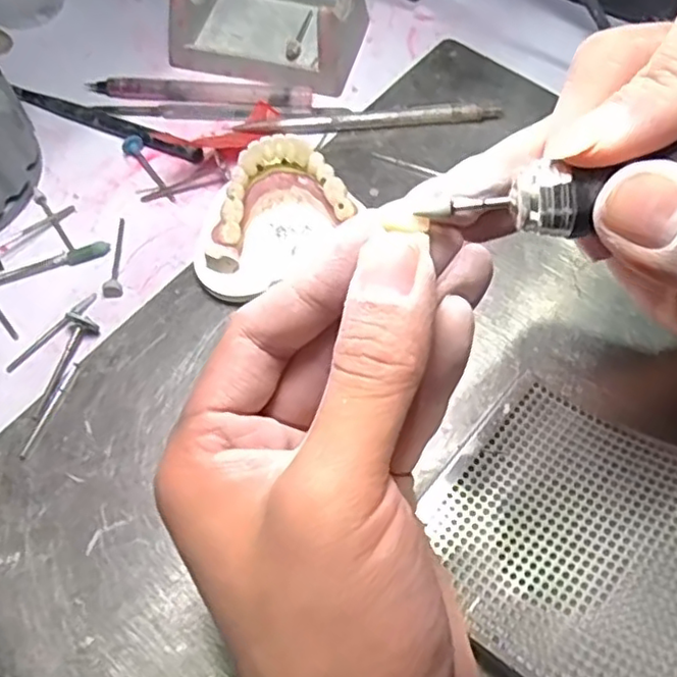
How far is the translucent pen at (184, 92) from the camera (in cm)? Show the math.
Edge pixels: (86, 85), (311, 97)
Real size across the line of sight ≈ 12.1 cm
Size in pixels = √((311 - 86)² + (97 - 85)²) = 225 px
Focal length ≈ 660 px
Depth = focal length × real size / size in pixels = 660 × 12.1 / 225 = 35.5 cm
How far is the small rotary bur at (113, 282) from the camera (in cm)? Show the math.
Edge pixels: (120, 218), (118, 298)
Real size across the line of sight ≈ 3.7 cm
Size in pixels = √((120 - 118)² + (298 - 218)²) = 80 px
Depth = focal length × real size / size in pixels = 660 × 3.7 / 80 = 30.5 cm
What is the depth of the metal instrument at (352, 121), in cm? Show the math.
Edge pixels: (233, 129), (502, 109)
Real size across the line of sight ≈ 14.0 cm
Size in pixels = √((502 - 233)² + (129 - 109)²) = 270 px
Depth = focal length × real size / size in pixels = 660 × 14.0 / 270 = 34.2 cm
